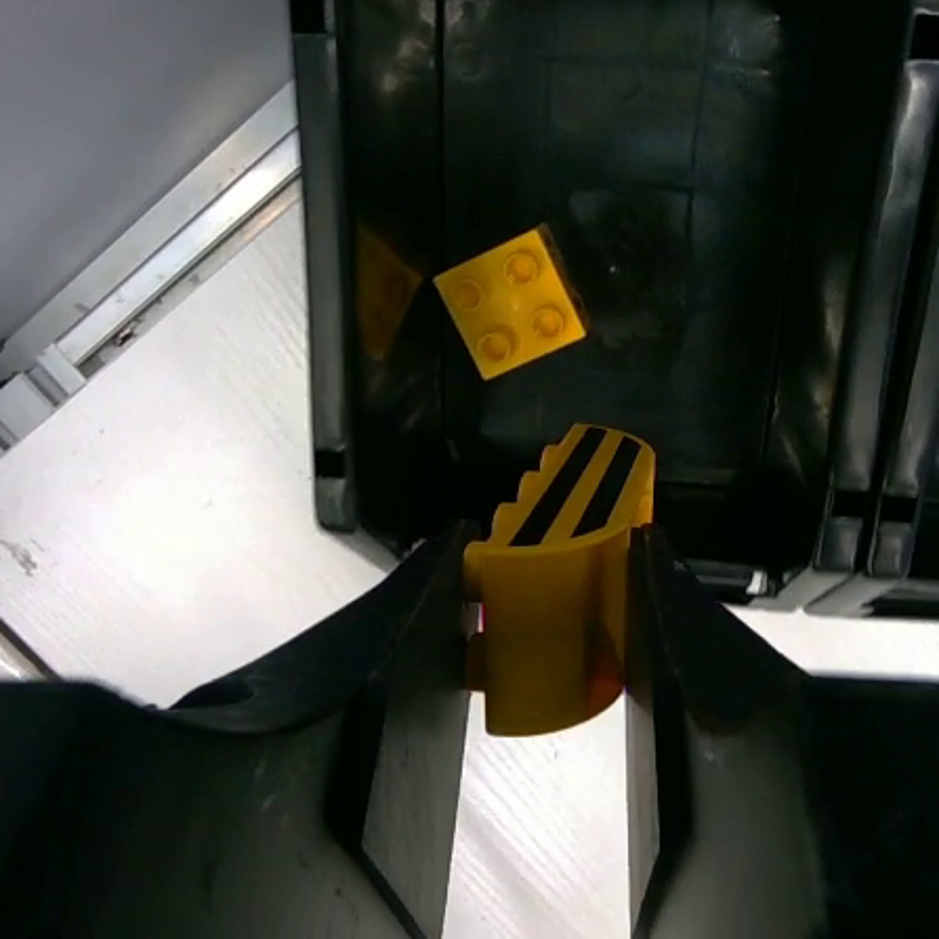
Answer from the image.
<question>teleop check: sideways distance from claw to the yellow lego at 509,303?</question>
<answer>left 0.012 metres</answer>
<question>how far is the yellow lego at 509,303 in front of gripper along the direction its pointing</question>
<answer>approximately 0.089 metres</answer>
